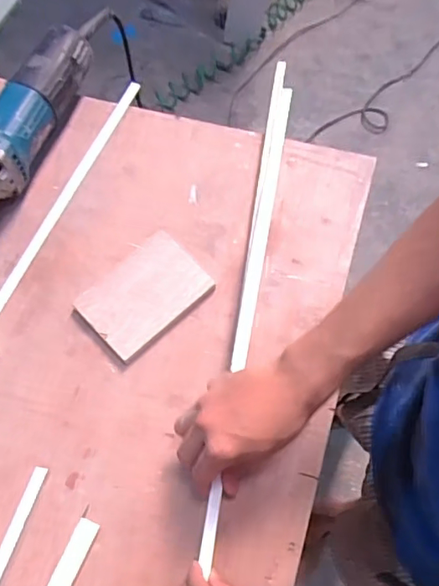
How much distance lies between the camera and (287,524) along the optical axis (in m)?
0.476

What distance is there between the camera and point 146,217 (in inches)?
24.17

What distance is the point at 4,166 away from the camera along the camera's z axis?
573mm

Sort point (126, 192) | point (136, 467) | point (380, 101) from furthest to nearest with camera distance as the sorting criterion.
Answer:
point (380, 101) > point (126, 192) > point (136, 467)

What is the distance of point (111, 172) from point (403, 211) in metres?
1.212

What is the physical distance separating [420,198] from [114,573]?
148.2cm

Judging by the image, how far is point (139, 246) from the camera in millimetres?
597

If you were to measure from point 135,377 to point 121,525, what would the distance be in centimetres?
14.9

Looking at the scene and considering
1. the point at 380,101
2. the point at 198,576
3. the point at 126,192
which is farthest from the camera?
the point at 380,101

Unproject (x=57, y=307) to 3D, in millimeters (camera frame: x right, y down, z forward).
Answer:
(-179, 18, 573)

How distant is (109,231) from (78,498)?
29.5cm

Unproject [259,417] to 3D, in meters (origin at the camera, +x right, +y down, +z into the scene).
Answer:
(0.032, 0.100, 0.410)

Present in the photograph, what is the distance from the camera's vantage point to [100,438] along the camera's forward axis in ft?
1.660

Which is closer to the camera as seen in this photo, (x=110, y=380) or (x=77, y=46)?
(x=110, y=380)

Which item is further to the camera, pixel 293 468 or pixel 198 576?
pixel 293 468

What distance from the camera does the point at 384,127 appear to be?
5.843 ft

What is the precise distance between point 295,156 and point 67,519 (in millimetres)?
470

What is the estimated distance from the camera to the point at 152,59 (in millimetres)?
1796

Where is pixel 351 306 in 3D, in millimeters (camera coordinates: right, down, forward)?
(102, 13, 416)

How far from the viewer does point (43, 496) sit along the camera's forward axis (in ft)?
1.579

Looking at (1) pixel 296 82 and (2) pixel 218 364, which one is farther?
(1) pixel 296 82

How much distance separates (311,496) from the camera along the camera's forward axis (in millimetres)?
494

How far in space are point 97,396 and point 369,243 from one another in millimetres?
1234
